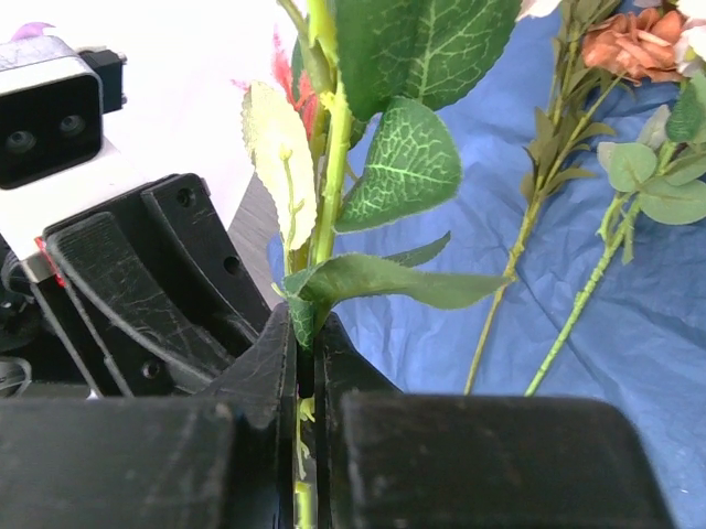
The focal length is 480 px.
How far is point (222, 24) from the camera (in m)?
0.63
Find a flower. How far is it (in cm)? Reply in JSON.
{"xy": [629, 44], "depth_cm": 31.2}
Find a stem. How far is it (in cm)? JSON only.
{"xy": [534, 206], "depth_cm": 36.8}
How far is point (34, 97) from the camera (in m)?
0.15
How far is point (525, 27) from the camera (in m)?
0.42
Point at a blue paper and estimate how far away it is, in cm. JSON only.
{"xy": [671, 353], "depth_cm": 30.2}
